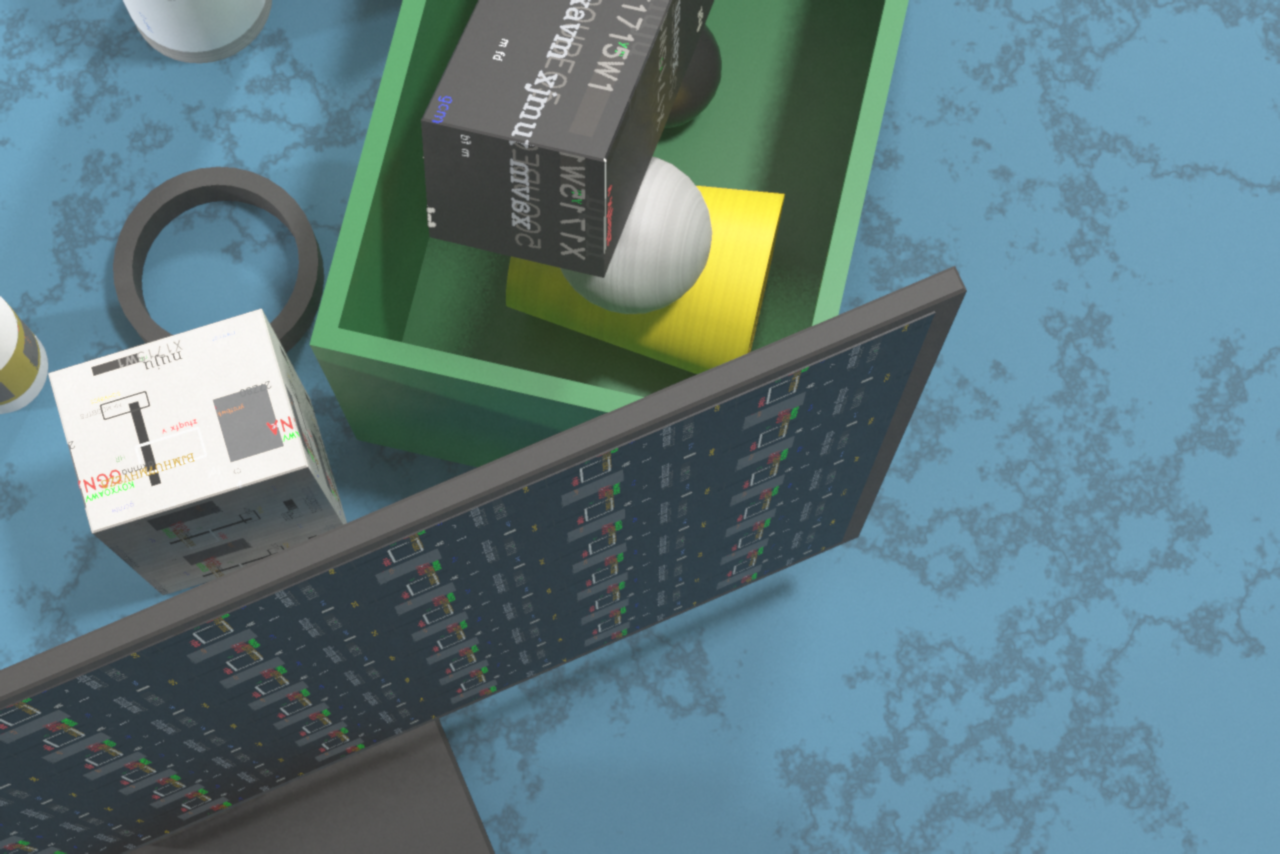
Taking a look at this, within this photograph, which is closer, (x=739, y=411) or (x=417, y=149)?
(x=739, y=411)

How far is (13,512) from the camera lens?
1.169m

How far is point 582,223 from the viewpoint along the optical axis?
3.257ft

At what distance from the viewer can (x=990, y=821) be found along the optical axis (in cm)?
113.7

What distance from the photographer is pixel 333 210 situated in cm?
120.1

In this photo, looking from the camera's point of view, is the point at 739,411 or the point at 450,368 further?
the point at 450,368

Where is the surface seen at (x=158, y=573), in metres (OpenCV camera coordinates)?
(-0.209, 0.064, 1.114)

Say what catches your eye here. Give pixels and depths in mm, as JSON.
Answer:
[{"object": "box", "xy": [197, 452], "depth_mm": 1017}]

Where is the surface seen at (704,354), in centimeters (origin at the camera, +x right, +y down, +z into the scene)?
(2.8, -3.2, 111.8)

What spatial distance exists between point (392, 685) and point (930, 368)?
25.0 cm

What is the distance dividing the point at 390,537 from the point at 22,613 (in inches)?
19.92

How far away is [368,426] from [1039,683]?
321 mm

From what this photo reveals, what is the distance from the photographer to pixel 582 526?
79.9 centimetres

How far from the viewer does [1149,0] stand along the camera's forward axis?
4.015 ft

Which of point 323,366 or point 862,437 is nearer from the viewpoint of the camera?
point 862,437

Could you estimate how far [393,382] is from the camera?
1042 mm

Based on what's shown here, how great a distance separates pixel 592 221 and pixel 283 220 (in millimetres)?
249

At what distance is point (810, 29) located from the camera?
1.218 meters
